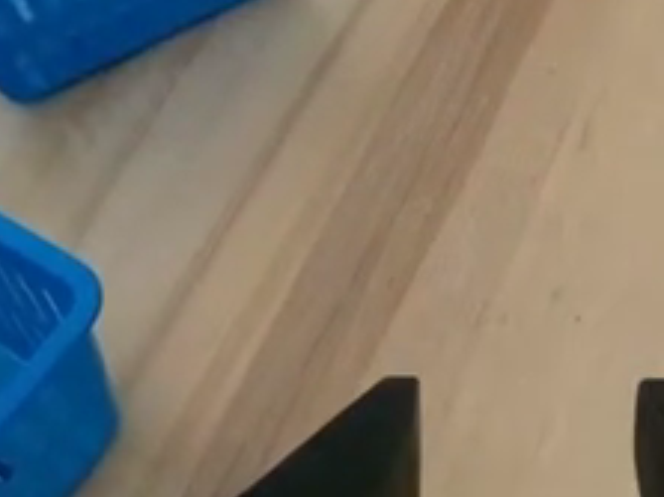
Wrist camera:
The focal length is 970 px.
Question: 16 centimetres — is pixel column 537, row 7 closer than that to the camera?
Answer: Nope.

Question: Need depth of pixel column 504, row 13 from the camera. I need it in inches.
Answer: That's 10.5 inches.

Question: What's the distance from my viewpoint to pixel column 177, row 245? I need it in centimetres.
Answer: That's 24.4 centimetres.

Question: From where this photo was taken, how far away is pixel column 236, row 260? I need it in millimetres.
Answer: Roughly 239 millimetres from the viewpoint.

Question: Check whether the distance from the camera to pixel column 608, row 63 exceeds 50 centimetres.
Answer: Nope.

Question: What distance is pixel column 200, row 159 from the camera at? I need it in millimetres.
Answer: It's roughly 257 millimetres from the lens.

